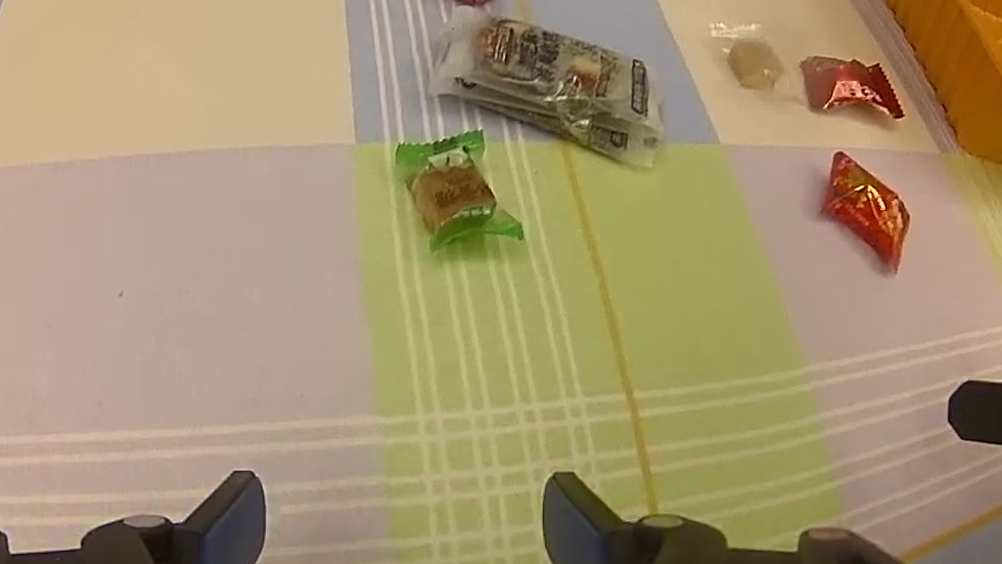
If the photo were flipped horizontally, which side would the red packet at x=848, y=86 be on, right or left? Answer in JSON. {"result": "left"}
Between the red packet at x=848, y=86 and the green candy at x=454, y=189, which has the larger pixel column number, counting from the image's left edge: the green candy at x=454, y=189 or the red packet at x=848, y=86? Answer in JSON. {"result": "the red packet"}
